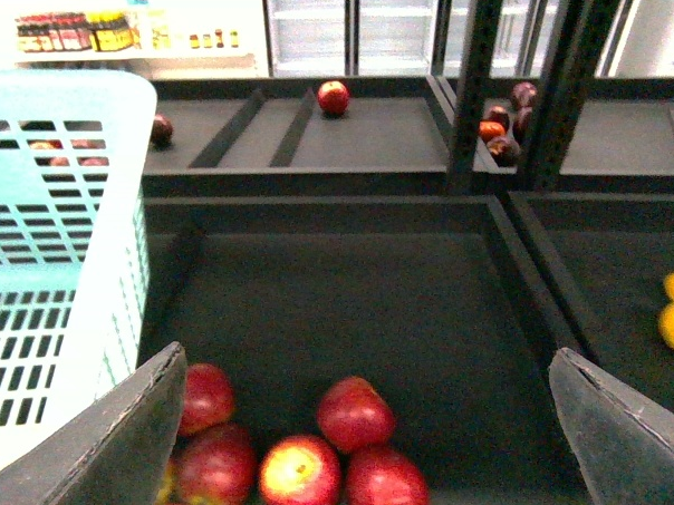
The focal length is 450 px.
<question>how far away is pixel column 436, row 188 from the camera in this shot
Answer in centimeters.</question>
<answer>89.0 centimeters</answer>
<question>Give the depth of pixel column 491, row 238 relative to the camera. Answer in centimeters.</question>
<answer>79.7 centimeters</answer>
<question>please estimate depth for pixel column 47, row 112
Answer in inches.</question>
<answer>12.4 inches</answer>
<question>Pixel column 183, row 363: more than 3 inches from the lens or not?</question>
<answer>yep</answer>
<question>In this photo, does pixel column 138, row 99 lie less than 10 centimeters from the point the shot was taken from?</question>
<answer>nope</answer>
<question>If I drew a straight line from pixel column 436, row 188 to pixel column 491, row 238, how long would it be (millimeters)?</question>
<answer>157 millimeters</answer>
